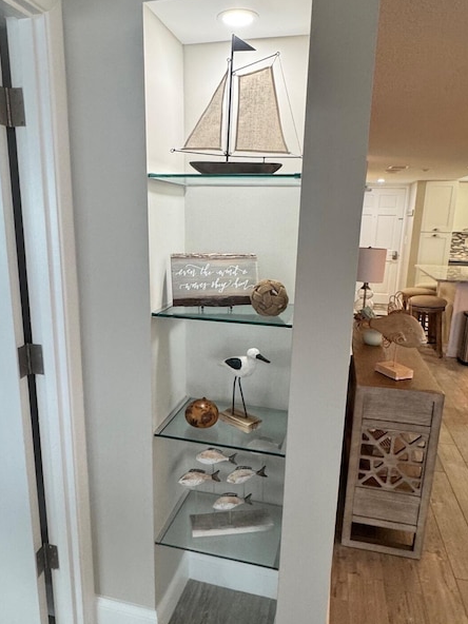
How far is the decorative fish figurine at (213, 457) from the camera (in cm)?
160.7
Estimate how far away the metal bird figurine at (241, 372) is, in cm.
153.8
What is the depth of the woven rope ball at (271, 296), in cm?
138.6
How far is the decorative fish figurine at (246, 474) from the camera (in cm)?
166.5
